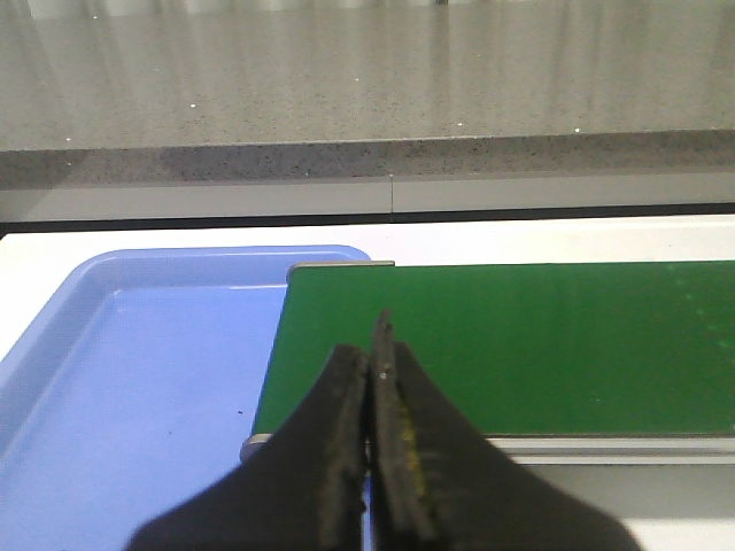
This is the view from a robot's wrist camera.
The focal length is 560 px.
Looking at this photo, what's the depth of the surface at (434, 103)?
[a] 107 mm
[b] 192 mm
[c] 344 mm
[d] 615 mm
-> d
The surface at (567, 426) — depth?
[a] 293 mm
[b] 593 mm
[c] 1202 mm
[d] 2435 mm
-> a
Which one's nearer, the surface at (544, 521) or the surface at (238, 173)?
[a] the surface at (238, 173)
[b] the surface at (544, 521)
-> b
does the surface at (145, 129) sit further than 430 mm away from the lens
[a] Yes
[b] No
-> a
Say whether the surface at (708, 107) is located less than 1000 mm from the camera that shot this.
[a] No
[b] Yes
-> b
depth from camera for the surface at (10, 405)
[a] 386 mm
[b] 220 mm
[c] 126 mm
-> a
